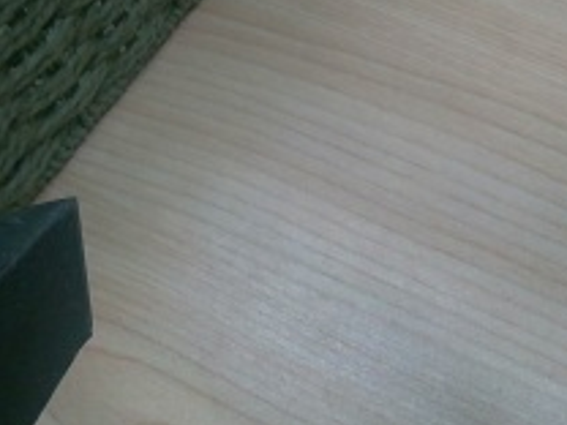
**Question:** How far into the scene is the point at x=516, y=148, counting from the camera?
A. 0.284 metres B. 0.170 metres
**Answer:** B

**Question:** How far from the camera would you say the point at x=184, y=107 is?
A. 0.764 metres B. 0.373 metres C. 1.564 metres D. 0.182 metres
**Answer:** D

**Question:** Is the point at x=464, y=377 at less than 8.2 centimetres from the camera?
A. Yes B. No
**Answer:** B

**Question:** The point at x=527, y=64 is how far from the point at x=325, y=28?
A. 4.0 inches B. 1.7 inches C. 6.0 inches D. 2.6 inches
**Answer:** D

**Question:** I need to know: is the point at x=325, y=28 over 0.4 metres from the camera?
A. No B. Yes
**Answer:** A

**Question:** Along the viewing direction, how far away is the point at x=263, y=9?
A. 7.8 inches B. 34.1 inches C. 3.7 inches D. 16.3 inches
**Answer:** A

